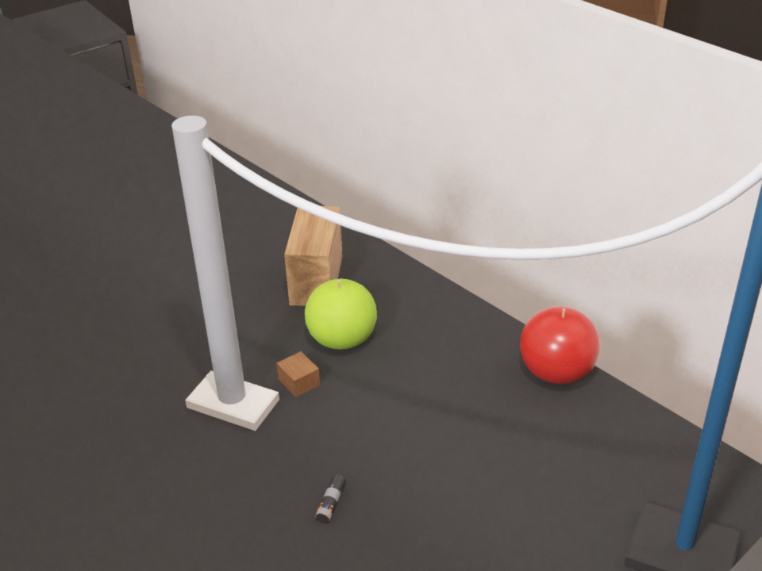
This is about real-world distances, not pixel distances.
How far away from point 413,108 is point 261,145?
1.710ft

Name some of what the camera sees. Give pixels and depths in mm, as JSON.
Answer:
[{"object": "battery", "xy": [330, 499], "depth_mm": 971}]

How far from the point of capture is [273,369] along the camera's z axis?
3.728 feet

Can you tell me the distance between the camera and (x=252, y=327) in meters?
1.19

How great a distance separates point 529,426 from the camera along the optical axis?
105.8cm

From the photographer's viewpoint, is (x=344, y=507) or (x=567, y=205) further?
(x=567, y=205)

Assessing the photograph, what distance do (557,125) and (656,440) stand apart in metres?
0.61

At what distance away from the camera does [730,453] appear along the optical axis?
102.3 cm

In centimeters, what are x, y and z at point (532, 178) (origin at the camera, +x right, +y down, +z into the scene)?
(23.5, -16.6, 159.3)

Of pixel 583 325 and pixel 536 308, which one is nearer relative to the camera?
pixel 583 325

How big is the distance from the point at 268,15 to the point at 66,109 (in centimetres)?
47.1

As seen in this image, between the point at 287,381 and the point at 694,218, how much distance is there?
20.42 inches

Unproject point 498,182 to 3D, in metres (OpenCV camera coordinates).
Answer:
(0.190, -0.166, 1.655)

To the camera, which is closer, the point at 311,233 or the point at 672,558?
the point at 672,558

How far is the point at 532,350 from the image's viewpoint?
42.26 inches

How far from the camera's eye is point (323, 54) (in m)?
1.85

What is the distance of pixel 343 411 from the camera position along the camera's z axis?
108.2 centimetres

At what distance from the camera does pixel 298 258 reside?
1180 millimetres
